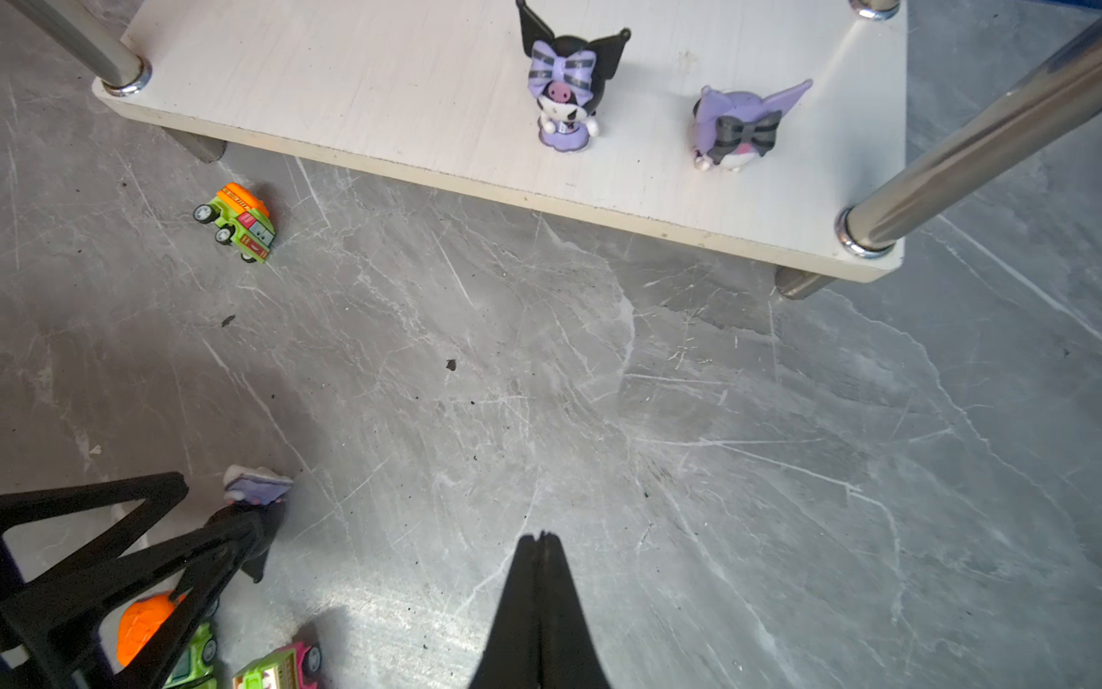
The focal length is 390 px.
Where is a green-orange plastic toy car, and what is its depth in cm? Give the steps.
Position in the image: (239, 221)
Endpoints: (221, 244), (262, 201)
Apparent span = sqrt((262 - 221)^2 + (244 - 201)^2) = 59 px
Actual span ≈ 4.0 cm
Distance = focal length * actual span / apparent span = 390 * 4.0 / 59 = 26.4 cm
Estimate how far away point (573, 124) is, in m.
0.210
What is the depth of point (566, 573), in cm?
7.8
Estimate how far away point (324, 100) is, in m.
0.242
